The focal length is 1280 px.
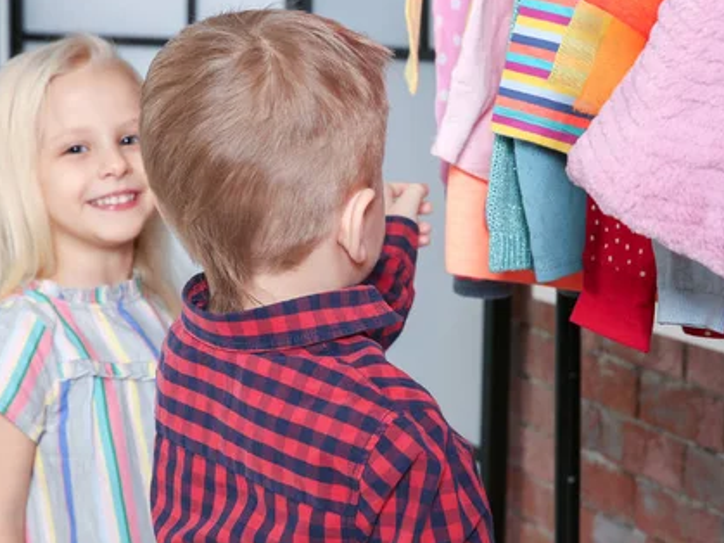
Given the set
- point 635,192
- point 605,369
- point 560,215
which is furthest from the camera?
point 605,369

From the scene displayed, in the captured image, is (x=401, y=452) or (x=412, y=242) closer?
(x=401, y=452)

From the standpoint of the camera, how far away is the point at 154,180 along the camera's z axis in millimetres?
994

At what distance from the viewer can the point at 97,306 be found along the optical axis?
139cm

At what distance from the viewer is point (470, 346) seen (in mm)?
2462

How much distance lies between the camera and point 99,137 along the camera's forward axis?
1.38m

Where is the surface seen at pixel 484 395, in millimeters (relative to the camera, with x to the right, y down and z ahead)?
(231, 232, 2409)

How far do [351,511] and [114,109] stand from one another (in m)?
0.66

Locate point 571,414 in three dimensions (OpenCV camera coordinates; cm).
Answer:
(27, 18, 165)

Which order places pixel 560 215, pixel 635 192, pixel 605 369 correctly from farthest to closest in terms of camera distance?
pixel 605 369
pixel 560 215
pixel 635 192

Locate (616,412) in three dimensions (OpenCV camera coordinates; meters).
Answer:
(0.42, 0.23, 2.12)

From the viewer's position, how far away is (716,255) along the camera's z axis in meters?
0.82

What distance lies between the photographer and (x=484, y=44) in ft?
4.06

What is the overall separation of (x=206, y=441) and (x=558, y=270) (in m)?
0.36

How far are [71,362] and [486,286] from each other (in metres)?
0.45

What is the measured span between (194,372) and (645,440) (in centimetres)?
121

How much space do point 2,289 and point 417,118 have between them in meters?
1.16

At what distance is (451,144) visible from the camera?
1245mm

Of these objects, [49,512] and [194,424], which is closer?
[194,424]

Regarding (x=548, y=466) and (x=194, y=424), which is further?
(x=548, y=466)

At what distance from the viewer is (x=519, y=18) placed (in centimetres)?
111

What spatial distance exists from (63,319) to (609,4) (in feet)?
2.28

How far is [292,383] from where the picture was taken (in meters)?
0.93
